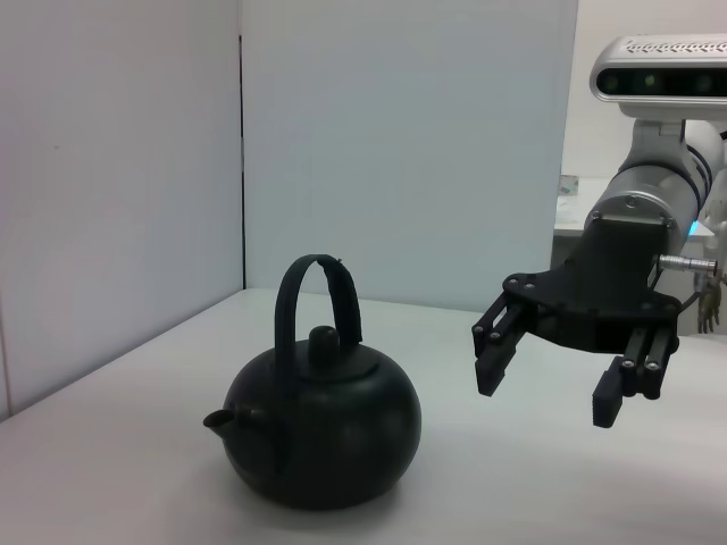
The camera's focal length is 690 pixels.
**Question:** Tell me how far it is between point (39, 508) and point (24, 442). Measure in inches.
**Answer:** Around 3.9 in.

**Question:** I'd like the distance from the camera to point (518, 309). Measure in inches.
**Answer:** Around 15.4 in.

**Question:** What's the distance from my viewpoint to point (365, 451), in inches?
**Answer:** Around 16.8 in.

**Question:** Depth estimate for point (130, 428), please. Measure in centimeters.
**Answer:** Around 55.5 cm.

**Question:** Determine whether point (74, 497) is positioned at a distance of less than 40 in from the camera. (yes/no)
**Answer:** Yes.

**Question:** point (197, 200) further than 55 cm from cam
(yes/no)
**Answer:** Yes.

